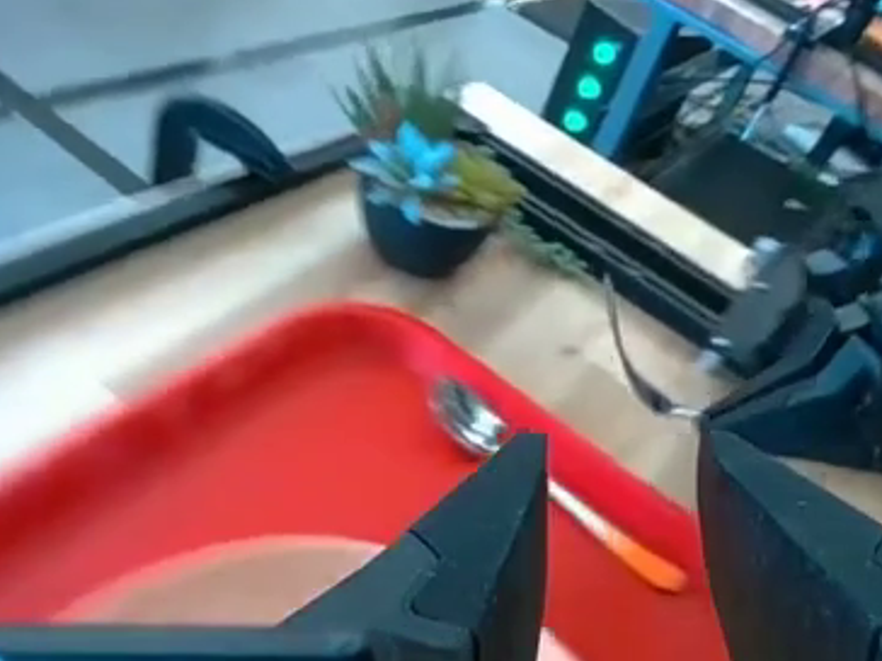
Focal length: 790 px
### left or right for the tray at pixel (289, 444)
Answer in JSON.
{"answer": "left"}

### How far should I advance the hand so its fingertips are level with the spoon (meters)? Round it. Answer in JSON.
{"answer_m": 0.31}

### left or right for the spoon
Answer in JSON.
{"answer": "left"}

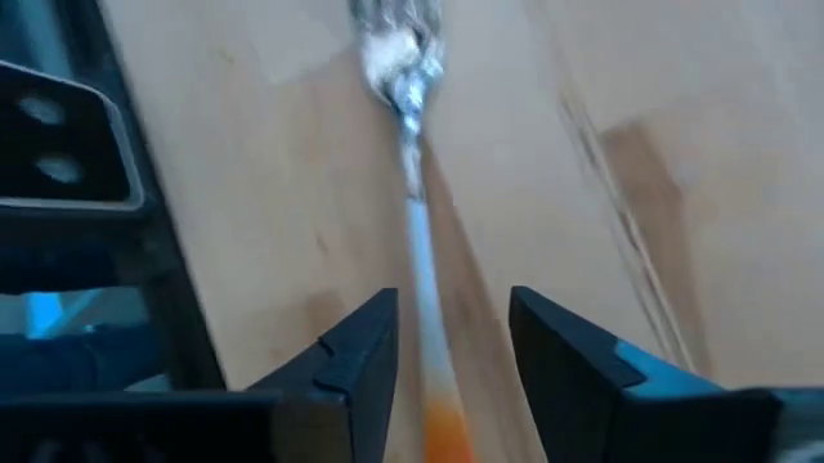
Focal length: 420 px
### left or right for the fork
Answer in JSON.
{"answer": "left"}

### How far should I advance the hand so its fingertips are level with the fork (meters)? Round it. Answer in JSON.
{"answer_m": 0.05}

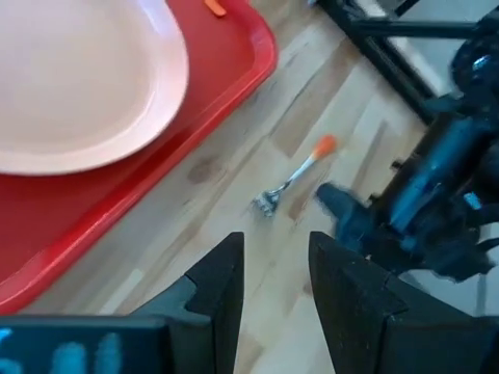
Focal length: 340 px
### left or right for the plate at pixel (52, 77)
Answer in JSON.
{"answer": "left"}

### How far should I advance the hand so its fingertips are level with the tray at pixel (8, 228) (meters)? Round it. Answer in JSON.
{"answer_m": 0.11}

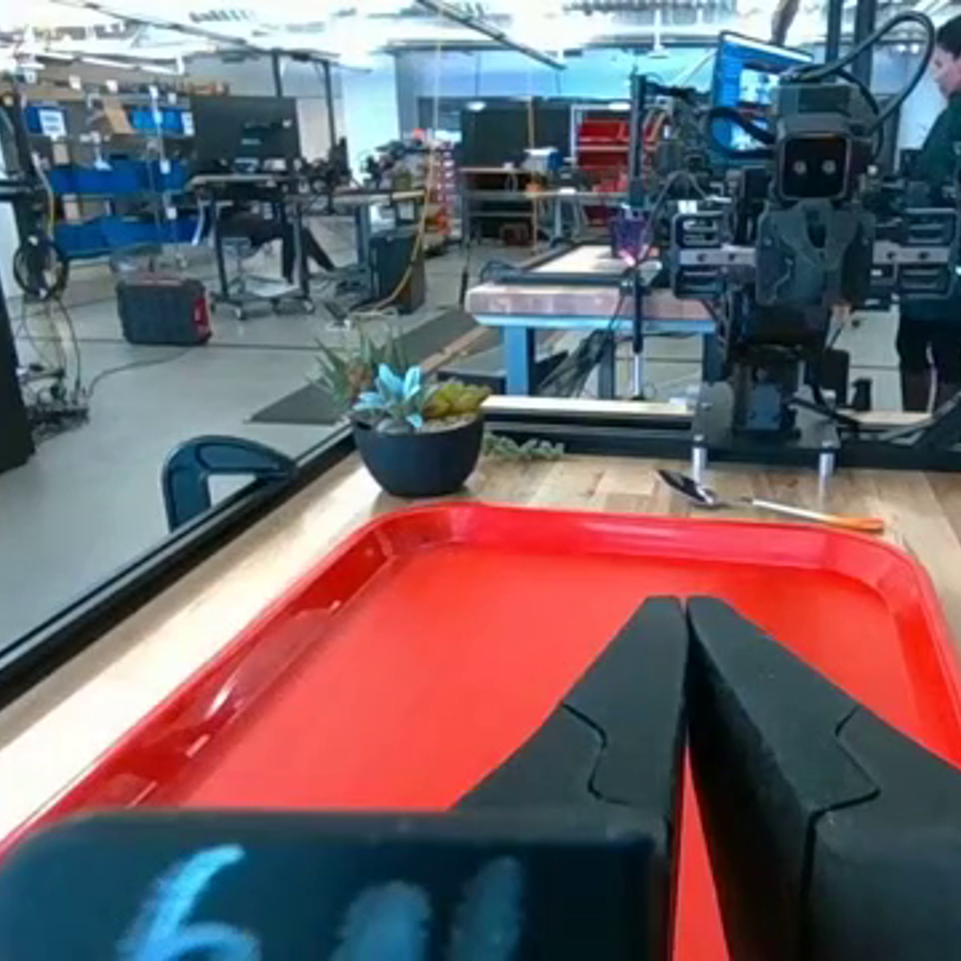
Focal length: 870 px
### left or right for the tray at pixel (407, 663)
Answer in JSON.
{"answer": "left"}

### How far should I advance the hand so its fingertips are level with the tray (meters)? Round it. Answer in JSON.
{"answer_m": 0.30}

